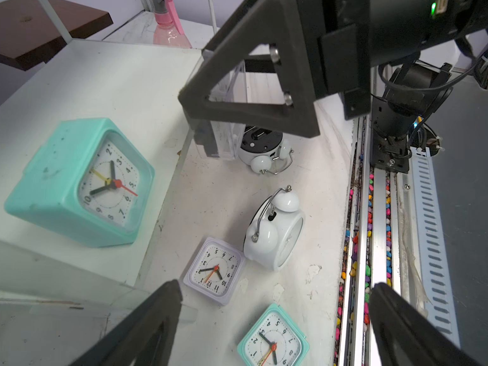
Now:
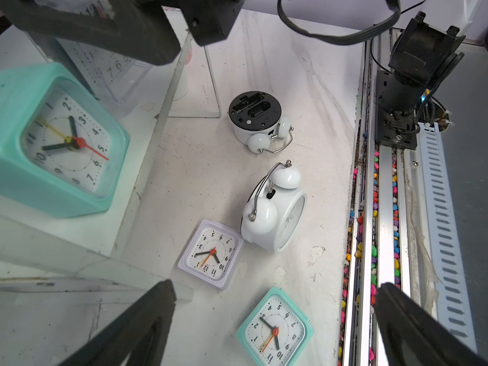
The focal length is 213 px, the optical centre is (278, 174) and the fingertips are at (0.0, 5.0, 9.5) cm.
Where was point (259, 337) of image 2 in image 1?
[258, 352]
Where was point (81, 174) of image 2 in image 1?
[115, 210]
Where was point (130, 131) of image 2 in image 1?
[155, 166]
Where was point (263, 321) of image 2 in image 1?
[262, 337]
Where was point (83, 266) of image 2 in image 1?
[115, 298]
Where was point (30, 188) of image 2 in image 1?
[80, 227]
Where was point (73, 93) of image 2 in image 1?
[116, 140]
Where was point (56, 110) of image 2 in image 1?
[101, 156]
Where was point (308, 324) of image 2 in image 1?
[304, 340]
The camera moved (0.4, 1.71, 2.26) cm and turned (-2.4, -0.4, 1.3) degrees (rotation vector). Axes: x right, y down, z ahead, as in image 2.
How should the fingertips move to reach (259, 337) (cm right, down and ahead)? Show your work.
Match in image 1: (258, 352)
Lens distortion: small
Corrected for the turn = (258, 352) rotated by (2.4, 0.4, -1.3) degrees = (264, 338)
Disparity in x = 264 - 259 = 5 px, too small to triangulate
Depth by eye ≈ 22.3 cm
Right of the camera ≈ -2.0 cm
Down from the camera ≈ 16.0 cm
From the fingertips = (right, down, depth) - fingertips = (-2.0, 16.0, 22.3) - (0.0, 5.0, 9.5) = (-2.0, 11.0, 12.8) cm
Between the fingers? no
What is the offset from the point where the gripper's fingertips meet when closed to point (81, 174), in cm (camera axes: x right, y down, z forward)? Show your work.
Match in image 1: (115, 210)
Lens distortion: small
Corrected for the turn = (115, 210) rotated by (2.4, 0.4, -1.3) degrees = (119, 204)
Disparity in x = 119 - 81 = 38 px
Pixels from centre = 119 - 278 = -159 px
Depth = (focal length * move right - pixels from centre * move ahead) / disparity = (213 * 0.4 - (-159) * 2.26) / 38 = (85.2 - (-359.34)) / 38 = 444.54 / 38 = 11.7 cm
Right of the camera = (x - centre x) * depth / focal length = (81 - 278) * 11.7 / 213 = -10.8 cm
Down from the camera = (y - centre y) * depth / focal length = (174 - 174) * 11.7 / 213 = 0.0 cm
From the fingertips = (right, down, depth) - fingertips = (-10.8, 0.0, 11.7) - (0.0, 5.0, 9.5) = (-10.8, -5.0, 2.2) cm
Between the fingers? no
